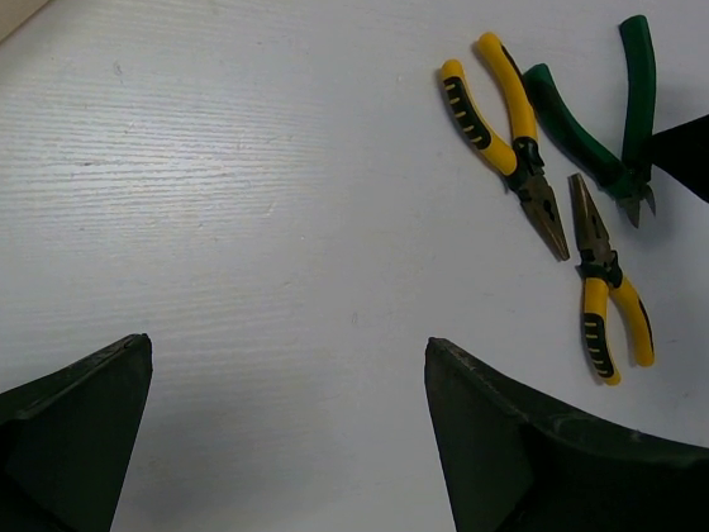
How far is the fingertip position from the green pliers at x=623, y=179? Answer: 339 mm.
